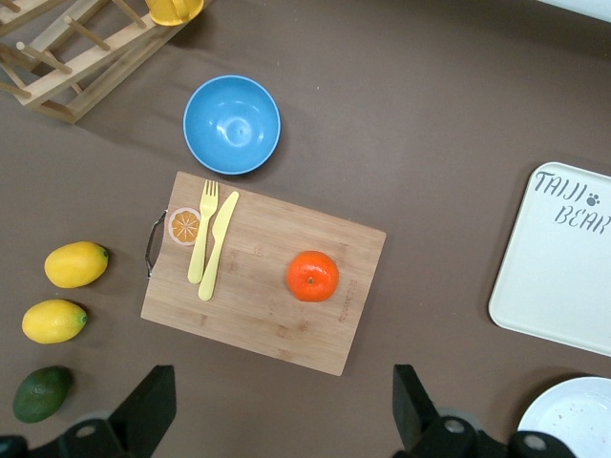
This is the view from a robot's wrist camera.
Ignoring sideways offset, the bamboo cutting board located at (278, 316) is ahead of the fingertips along the gripper's pointing direction by 40.0 centimetres.
The approach-axis offset between the TCP and the small bright orange is 34.3 centimetres.
To center on the bamboo cutting board, the arm must translate left.
The lateral offset of the small bright orange from the gripper fingertips is 1.5 centimetres to the right.
